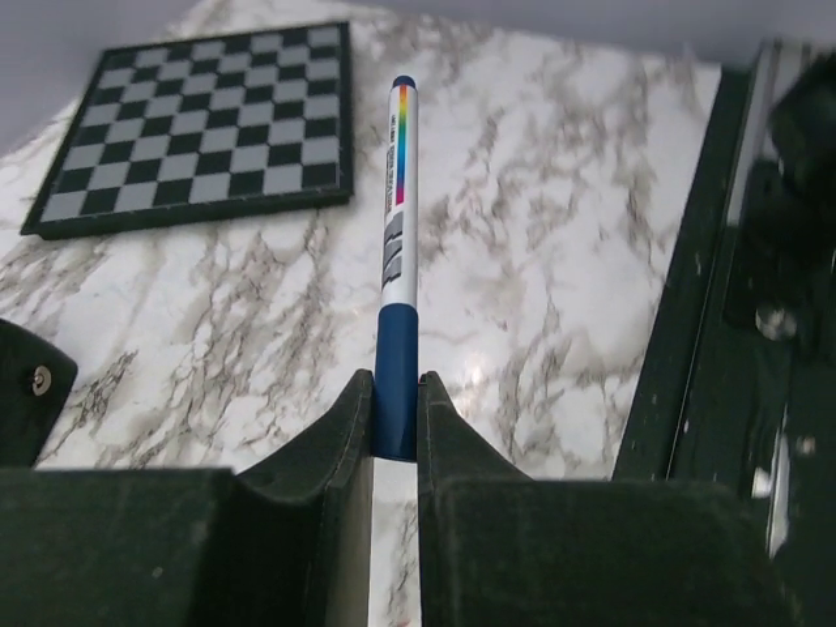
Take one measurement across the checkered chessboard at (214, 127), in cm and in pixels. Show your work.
Physical size ≈ 31.0 cm
Edge pixels: (62, 146), (349, 112)
Size in the image = √((349 - 62)² + (146 - 112)²) = 289 px
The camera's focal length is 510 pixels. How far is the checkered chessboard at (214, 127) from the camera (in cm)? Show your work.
Depth = focal length · physical size / size in the image = 510 · 31.0 / 289 = 54.7 cm
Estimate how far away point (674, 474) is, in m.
0.341
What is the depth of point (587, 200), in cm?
47.7
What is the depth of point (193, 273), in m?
0.461
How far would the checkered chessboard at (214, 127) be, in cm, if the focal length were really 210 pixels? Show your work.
Depth = focal length · physical size / size in the image = 210 · 31.0 / 289 = 22.5 cm
